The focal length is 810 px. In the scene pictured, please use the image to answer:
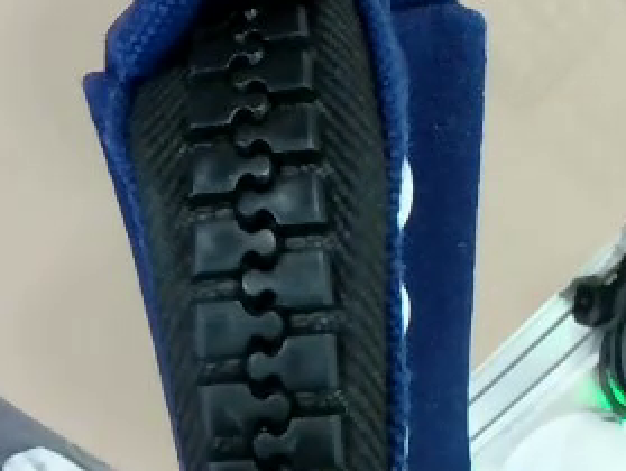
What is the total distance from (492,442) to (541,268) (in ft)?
0.887

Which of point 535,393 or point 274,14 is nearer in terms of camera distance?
point 274,14

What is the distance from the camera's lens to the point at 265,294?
3.08 inches

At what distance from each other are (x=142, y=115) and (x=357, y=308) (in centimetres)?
3.3

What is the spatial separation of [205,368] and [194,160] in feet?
0.068

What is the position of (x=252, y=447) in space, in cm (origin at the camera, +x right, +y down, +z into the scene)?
(-0.6, 2.1, 7.9)

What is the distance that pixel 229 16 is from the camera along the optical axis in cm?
8.3

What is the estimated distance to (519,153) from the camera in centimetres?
44.0

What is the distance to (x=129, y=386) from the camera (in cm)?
47.7

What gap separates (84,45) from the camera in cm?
39.9

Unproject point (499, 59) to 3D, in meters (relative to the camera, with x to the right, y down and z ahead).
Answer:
(0.099, -0.093, 0.418)

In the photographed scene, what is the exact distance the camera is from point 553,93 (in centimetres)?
42.7

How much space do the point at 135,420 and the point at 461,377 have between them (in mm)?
354

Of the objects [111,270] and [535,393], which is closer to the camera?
[111,270]

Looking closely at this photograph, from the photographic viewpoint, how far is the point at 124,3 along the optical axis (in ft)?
1.288

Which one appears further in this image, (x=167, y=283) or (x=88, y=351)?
(x=88, y=351)

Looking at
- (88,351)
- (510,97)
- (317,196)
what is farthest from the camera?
(88,351)

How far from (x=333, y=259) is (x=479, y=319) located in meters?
0.412

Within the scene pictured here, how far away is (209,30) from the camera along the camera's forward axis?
0.083 metres

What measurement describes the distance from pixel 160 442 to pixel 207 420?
0.436m

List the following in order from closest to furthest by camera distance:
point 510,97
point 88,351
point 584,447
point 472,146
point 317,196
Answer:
1. point 317,196
2. point 472,146
3. point 510,97
4. point 88,351
5. point 584,447

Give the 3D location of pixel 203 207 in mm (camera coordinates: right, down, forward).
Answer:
(-11, -3, 80)

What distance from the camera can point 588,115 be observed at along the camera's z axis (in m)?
0.433
